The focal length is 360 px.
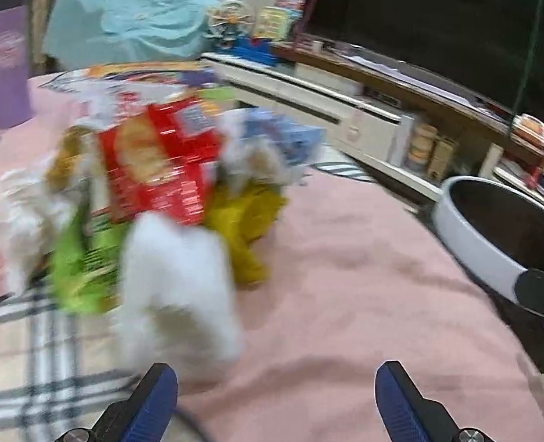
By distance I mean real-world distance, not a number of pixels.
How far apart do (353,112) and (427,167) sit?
1.229 feet

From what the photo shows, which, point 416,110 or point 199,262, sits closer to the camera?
point 199,262

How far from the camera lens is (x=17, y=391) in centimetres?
12.7

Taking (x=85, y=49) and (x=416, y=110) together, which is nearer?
(x=416, y=110)

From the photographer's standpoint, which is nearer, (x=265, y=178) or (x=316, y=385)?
(x=316, y=385)

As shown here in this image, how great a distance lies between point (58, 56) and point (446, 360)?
8.010 ft

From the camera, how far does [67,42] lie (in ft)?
5.63

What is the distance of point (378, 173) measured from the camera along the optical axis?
4.741ft

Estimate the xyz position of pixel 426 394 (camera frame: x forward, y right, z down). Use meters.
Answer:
(0.164, 0.084, 0.091)

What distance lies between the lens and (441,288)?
0.775 ft

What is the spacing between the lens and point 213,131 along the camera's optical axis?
7.46 inches

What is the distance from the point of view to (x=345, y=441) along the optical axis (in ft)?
0.46

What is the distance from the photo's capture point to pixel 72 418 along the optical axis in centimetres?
12.0

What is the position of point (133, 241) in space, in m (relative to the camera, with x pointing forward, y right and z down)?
(0.158, -0.064, 0.008)

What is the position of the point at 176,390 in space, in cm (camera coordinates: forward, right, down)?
(10.5, -3.2, 5.5)

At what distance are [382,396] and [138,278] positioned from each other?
105 millimetres

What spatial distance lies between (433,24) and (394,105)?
1.339 ft

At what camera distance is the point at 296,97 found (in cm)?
155.3

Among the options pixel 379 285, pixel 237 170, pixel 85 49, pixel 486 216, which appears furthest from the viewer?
pixel 85 49

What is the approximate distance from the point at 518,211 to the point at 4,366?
50.6 cm

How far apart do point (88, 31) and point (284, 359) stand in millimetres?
2149

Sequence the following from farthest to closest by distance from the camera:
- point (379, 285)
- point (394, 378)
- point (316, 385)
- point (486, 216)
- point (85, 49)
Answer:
1. point (85, 49)
2. point (486, 216)
3. point (379, 285)
4. point (316, 385)
5. point (394, 378)

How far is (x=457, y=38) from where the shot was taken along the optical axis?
1.16 m
